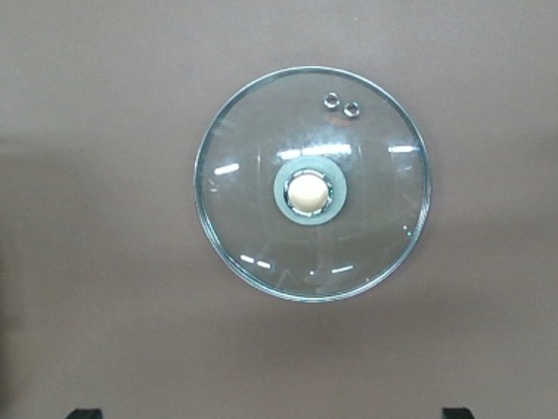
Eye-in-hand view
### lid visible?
yes

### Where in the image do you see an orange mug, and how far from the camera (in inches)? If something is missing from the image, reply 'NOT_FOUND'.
NOT_FOUND

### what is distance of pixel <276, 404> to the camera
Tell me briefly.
About 24.5 inches from the camera.

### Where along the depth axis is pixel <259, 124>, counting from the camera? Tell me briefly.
It's roughly 22.6 inches from the lens.

